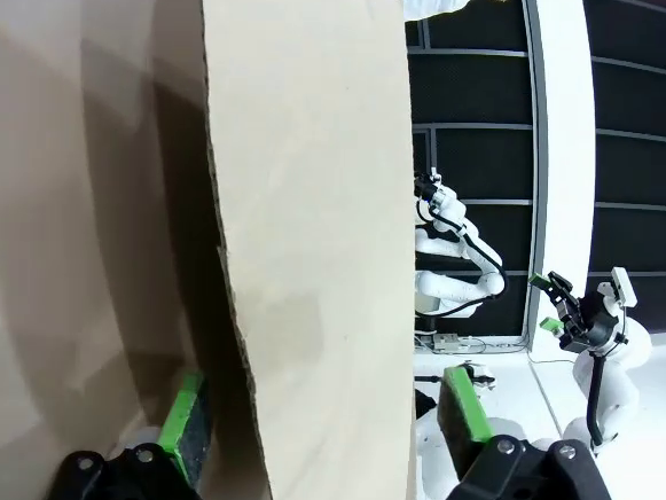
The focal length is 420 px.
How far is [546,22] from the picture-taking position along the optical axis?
3.61 meters

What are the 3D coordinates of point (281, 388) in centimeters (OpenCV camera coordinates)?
(-1.7, 4.7, 13.5)

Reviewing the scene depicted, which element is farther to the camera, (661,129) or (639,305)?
(639,305)

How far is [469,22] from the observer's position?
4011 millimetres

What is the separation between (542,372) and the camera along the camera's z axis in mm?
4464

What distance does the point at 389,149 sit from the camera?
0.611 ft

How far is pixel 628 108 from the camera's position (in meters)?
3.84

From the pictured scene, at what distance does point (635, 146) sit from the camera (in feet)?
12.96

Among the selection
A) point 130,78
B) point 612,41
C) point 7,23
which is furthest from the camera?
point 612,41

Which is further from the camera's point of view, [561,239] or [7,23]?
[561,239]

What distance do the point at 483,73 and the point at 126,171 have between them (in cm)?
480.8

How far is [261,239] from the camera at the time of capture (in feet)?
0.40

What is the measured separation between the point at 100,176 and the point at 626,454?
4405 mm

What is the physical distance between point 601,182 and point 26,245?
524.6 centimetres

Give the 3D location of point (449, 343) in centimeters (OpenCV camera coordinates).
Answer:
(151.0, 119.2, 512.4)

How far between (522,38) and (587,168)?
64.01 inches

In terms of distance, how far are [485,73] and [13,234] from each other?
15.967 feet

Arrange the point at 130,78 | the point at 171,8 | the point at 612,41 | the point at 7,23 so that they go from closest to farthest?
the point at 7,23
the point at 130,78
the point at 171,8
the point at 612,41

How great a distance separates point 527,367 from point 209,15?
5347 mm

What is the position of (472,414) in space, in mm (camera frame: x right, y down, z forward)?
(40, 47, 108)

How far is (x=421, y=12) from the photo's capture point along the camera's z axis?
2.15 metres

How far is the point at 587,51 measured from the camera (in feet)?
11.87
